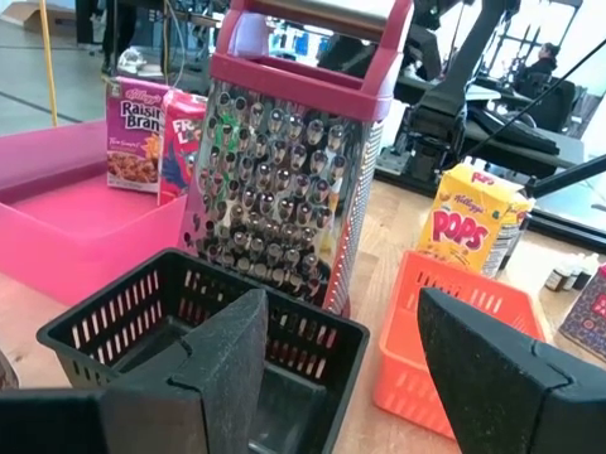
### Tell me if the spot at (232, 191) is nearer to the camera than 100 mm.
no

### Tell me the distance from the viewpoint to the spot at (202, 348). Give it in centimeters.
7.0 cm

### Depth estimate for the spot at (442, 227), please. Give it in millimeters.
418 mm

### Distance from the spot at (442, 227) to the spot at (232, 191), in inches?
9.4 in

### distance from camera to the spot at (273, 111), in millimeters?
249 mm

